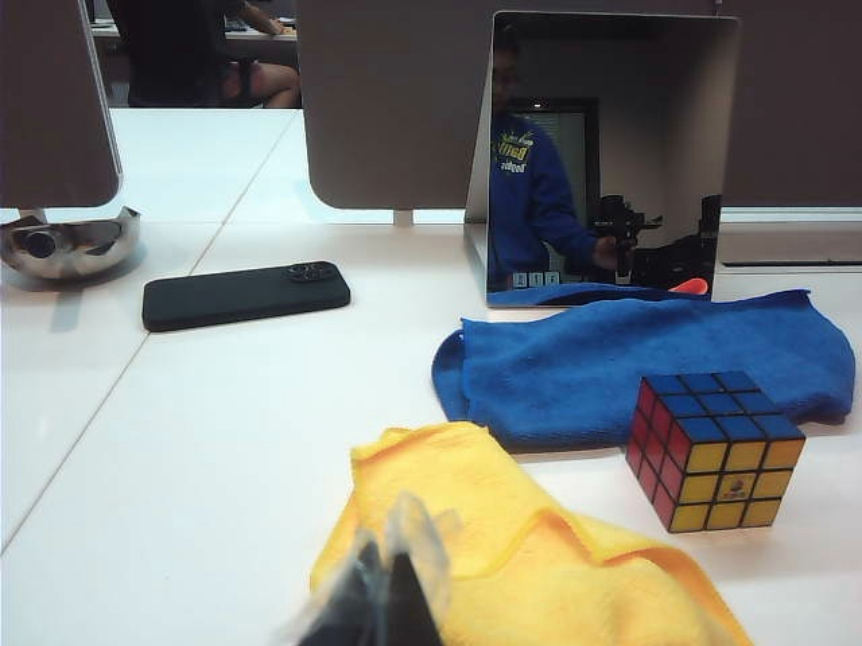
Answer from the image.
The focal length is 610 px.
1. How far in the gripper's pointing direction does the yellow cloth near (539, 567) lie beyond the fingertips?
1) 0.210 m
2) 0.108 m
2) 0.108 m
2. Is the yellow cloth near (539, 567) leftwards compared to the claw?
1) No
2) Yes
1) No
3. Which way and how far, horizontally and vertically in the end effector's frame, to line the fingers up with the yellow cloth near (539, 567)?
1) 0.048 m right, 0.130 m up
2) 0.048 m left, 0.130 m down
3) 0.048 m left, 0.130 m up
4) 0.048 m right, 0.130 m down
4) 0.048 m right, 0.130 m down
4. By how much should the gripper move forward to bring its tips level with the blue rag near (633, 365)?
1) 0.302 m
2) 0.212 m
1) 0.302 m
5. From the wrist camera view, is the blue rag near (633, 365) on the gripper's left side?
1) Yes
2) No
2) No
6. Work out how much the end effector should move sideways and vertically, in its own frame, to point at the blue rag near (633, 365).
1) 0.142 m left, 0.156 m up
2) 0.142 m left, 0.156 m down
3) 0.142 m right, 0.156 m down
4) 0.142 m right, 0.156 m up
3) 0.142 m right, 0.156 m down
